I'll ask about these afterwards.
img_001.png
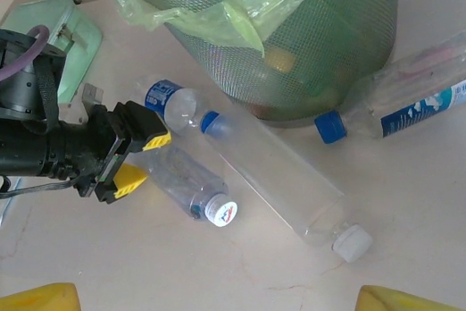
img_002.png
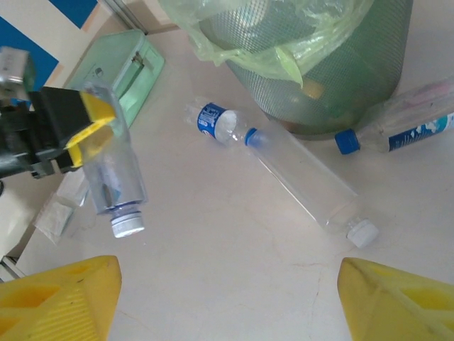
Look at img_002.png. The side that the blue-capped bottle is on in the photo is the right.
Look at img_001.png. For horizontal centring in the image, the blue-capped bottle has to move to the left.
